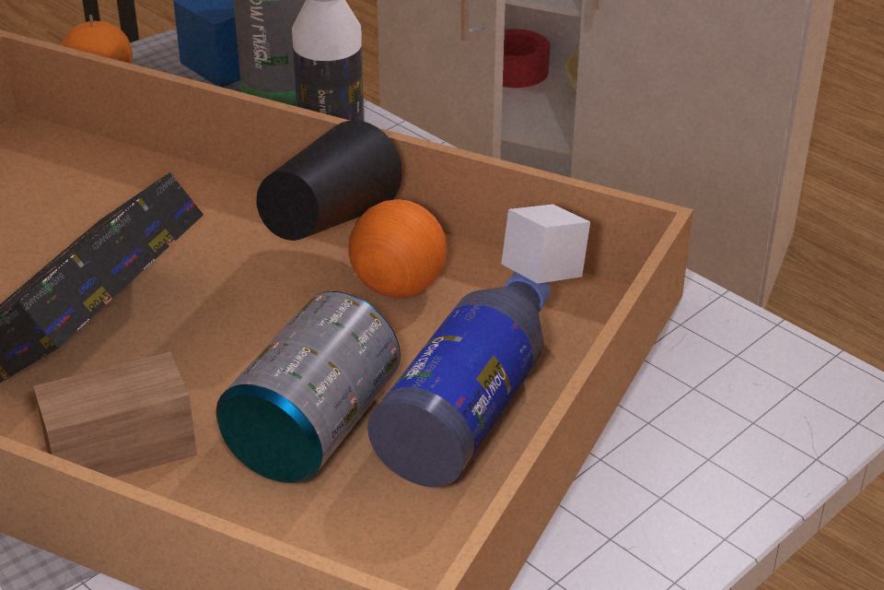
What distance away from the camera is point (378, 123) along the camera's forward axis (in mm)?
1267

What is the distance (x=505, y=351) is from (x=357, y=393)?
9.6cm

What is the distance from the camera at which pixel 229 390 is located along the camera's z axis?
88.9 centimetres

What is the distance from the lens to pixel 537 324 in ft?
3.167

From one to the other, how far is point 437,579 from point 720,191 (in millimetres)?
1457

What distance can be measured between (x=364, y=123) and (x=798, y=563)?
1.123 metres

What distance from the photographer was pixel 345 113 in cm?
120.8

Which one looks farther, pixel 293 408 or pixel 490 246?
pixel 490 246

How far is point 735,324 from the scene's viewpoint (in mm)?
1050

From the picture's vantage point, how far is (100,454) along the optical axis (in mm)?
907

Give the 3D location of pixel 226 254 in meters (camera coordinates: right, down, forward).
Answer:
(-0.160, -0.030, 1.108)

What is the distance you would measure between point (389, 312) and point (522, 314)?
5.12 inches

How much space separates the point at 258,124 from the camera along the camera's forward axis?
1.155 meters

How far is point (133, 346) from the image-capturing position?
1023 mm

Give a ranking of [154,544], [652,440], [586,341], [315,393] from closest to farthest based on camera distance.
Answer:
[154,544] < [315,393] < [652,440] < [586,341]

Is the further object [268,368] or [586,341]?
[586,341]

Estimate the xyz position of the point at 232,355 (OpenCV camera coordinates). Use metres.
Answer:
(-0.142, 0.041, 1.015)
